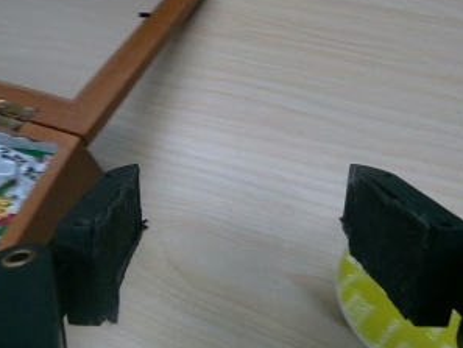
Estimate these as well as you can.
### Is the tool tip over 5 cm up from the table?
Yes.

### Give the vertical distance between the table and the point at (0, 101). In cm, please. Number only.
5.0

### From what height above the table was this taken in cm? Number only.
17.8

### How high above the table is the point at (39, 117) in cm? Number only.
5.0

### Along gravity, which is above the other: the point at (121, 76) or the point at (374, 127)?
point at (121, 76)

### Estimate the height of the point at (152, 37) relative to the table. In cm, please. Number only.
3.5

